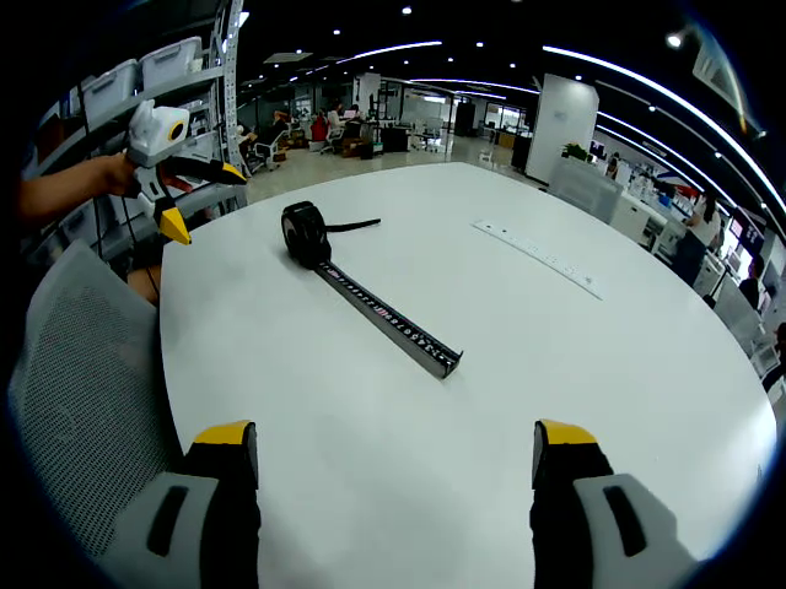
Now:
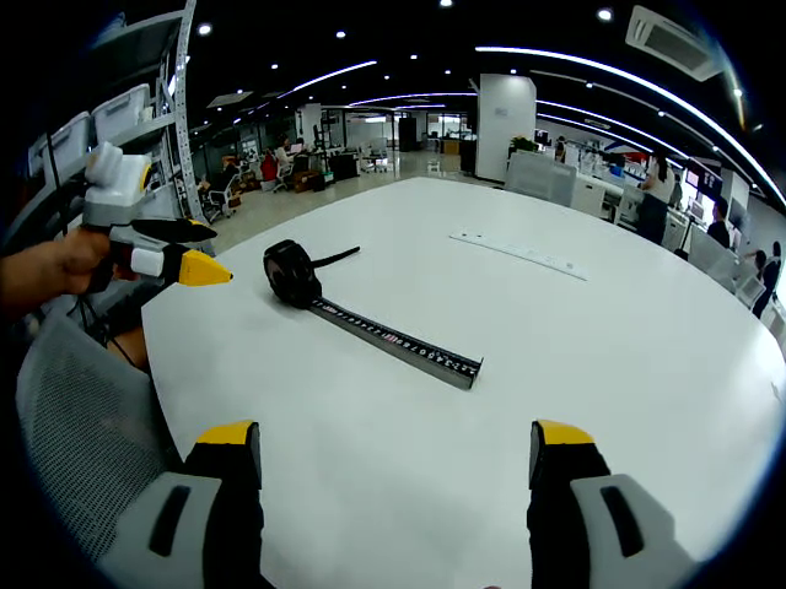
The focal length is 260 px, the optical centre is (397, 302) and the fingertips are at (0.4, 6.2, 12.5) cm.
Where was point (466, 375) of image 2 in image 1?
[442, 364]
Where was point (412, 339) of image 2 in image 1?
[400, 316]
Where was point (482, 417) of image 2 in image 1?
[460, 412]
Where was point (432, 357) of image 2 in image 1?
[415, 339]
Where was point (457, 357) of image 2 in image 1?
[438, 344]
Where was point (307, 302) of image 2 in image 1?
[315, 263]
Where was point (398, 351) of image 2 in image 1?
[386, 326]
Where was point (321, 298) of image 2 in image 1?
[328, 262]
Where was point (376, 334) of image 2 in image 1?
[369, 305]
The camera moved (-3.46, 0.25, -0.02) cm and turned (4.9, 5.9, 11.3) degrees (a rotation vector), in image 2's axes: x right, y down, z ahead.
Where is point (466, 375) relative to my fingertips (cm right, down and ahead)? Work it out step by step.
Match in image 1: (442, 364)
Lens distortion: small
Corrected for the turn = (442, 364) rotated by (-4.9, -5.9, -11.3) degrees = (429, 379)
Parallax in x = 429 − 466 = -37 px
Pixels from centre = 429 − 397 = 32 px
Depth = (focal length × move right − pixels from centre × move ahead) ÷ parallax = (260 × (-3.46) − 32 × (-0.02)) ÷ (-37) = (-899.6 − (-0.64)) ÷ (-37) = -898.96 ÷ (-37) = 24.3 cm
Right of the camera ≈ 6.8 cm
Down from the camera ≈ 7.2 cm
From the fingertips = (right, down, depth) − fingertips = (6.8, 7.2, 24.3) − (0.4, 6.2, 12.5) = (6.4, 1.0, 11.8) cm
Between the fingers? no
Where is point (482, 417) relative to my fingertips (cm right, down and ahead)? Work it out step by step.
Match in image 1: (460, 412)
Lens distortion: too large to triangulate
Depth ≈ 21.2 cm
Right of the camera ≈ 7.7 cm
Down from the camera ≈ 10.5 cm
From the fingertips = (right, down, depth) − fingertips = (7.7, 10.5, 21.2) − (0.4, 6.2, 12.5) = (7.3, 4.3, 8.7) cm
Between the fingers? no
